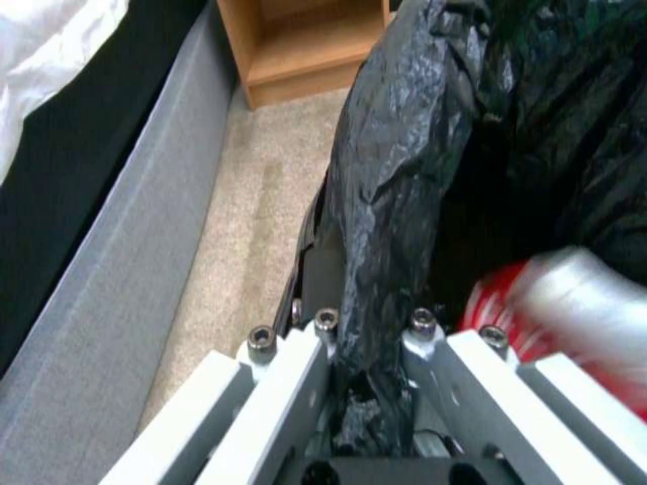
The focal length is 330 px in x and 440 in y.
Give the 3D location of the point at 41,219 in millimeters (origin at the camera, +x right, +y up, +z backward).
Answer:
(-361, 21, -419)

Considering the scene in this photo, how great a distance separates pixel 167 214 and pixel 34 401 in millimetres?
299

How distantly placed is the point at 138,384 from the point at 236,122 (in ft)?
1.94

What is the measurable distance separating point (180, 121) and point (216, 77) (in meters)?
0.23

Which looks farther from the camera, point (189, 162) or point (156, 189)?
point (189, 162)

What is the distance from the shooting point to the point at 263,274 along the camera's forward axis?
0.63 metres

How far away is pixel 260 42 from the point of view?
1.00 metres

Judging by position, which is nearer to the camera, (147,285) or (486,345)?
(486,345)

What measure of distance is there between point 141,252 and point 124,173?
0.344 ft

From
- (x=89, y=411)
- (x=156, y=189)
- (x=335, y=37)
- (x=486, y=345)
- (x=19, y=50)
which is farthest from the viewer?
(x=335, y=37)

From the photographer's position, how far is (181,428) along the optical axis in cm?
7.0

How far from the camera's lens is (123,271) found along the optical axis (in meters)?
0.51

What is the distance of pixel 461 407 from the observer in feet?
0.27

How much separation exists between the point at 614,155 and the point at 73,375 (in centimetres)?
56.1

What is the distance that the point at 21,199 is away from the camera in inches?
15.57

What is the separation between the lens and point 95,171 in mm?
503

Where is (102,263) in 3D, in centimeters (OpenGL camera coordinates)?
(-31.9, -2.3, -47.2)

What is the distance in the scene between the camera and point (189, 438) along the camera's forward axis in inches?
2.68

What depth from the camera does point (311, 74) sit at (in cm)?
88.2

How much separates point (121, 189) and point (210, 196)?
24.3 centimetres

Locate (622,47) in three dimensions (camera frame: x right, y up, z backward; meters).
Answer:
(0.137, 0.066, -0.150)

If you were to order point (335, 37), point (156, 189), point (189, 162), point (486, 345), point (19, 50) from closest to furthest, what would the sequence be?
1. point (486, 345)
2. point (19, 50)
3. point (156, 189)
4. point (189, 162)
5. point (335, 37)

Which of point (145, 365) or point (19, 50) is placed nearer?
point (19, 50)
